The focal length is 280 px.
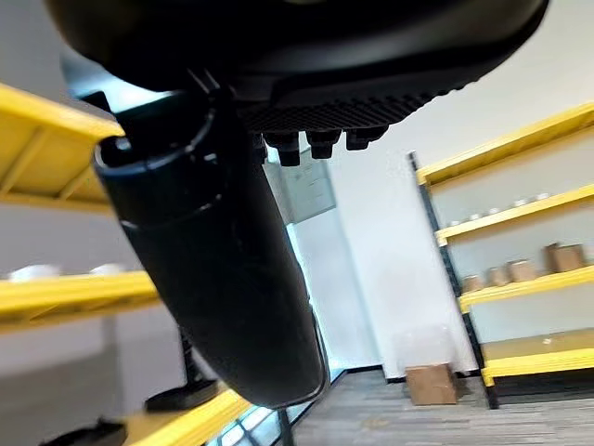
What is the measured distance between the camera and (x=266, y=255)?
0.234 feet

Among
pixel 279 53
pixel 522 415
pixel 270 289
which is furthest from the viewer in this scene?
pixel 522 415

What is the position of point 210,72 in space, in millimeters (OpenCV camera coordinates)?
(-18, -33, 57)

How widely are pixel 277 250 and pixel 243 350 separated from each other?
3.5 cm

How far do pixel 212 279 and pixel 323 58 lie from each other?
5.4 cm

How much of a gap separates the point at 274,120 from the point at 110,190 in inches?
1.75

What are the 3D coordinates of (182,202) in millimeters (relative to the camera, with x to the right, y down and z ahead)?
(-24, -6, 59)

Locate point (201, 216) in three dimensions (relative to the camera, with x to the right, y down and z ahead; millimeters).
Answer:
(-21, -4, 61)

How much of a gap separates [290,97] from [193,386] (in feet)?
3.060

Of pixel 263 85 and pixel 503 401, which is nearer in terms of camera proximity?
pixel 263 85

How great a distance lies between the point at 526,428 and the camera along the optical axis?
45.60 inches

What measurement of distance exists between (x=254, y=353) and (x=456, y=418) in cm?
178.6

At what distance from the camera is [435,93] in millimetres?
63

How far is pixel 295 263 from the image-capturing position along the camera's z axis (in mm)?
83

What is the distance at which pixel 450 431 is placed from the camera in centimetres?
131.9

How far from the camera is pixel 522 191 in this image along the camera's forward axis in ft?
4.986

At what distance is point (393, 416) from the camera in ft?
5.249

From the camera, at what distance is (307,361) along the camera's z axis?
0.095m

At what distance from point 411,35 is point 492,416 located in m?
1.806

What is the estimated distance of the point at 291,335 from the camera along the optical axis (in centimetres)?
8.6

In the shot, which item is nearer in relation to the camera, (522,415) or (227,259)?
(227,259)

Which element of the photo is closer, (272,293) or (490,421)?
(272,293)

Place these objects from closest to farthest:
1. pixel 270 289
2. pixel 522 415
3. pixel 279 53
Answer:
pixel 279 53 < pixel 270 289 < pixel 522 415
